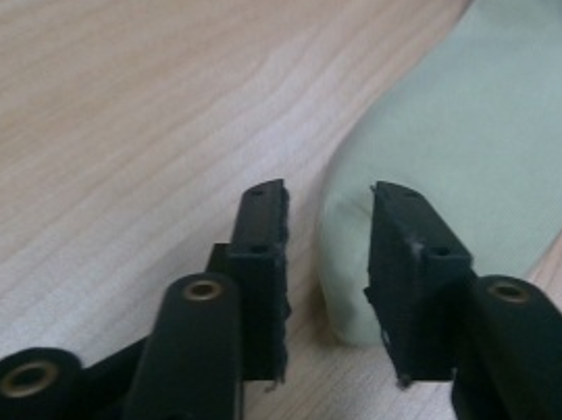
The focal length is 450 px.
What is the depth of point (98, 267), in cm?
12.9
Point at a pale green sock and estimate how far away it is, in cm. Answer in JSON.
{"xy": [494, 132], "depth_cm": 15.9}
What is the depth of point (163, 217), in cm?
13.7
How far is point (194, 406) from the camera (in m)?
0.052
